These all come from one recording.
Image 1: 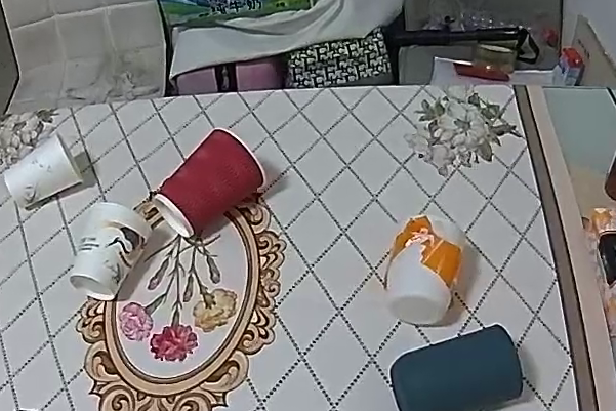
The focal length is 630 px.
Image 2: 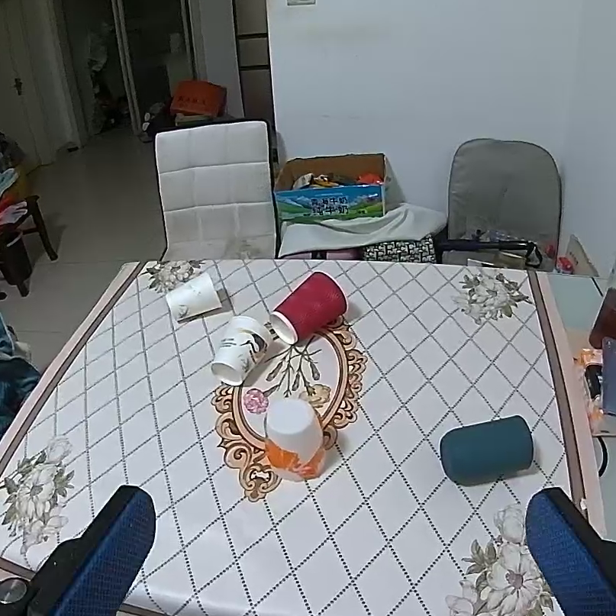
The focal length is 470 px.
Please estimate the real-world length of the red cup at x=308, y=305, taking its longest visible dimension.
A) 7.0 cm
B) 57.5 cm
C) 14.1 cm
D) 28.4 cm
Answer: C
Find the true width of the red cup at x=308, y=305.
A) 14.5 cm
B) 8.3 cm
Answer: B
